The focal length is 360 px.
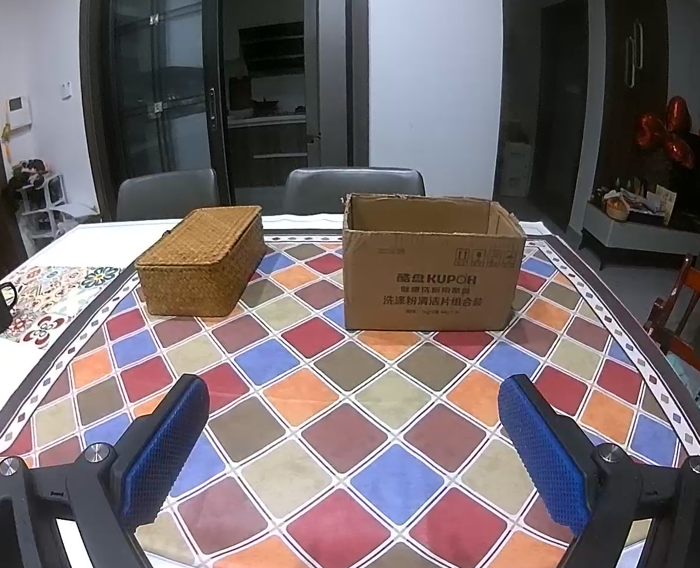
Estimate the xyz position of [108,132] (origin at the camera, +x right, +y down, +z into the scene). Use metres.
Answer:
(-1.378, -0.854, 1.595)

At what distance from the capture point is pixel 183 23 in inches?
51.84

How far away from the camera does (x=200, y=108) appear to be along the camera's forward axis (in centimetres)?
155.9

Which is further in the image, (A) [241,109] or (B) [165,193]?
(A) [241,109]

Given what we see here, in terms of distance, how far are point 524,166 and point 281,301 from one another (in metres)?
3.565

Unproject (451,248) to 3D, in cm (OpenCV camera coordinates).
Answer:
(12.1, -4.2, 41.9)

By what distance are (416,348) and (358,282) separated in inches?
4.52

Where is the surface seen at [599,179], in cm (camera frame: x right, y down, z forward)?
(184.2, -75.9, 213.4)

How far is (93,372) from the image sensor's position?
0.408m

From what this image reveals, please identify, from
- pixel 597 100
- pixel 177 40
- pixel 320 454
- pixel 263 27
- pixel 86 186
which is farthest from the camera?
pixel 263 27

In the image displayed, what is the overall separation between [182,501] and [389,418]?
0.751 feet

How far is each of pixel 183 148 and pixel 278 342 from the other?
163.8 centimetres

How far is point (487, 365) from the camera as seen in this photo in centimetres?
42.9

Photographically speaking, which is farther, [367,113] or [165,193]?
[367,113]

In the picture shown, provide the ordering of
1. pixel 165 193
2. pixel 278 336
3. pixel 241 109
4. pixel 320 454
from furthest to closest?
pixel 241 109, pixel 165 193, pixel 278 336, pixel 320 454

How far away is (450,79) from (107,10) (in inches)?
73.69

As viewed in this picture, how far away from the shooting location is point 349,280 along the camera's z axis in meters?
0.454

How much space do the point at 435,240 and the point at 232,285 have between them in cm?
31.6

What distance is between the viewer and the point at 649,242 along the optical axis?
6.332 feet

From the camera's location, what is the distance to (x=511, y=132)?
3.243 metres

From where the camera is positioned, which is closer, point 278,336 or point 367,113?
point 278,336

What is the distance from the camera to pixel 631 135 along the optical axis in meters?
1.901

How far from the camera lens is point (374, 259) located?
0.435 meters
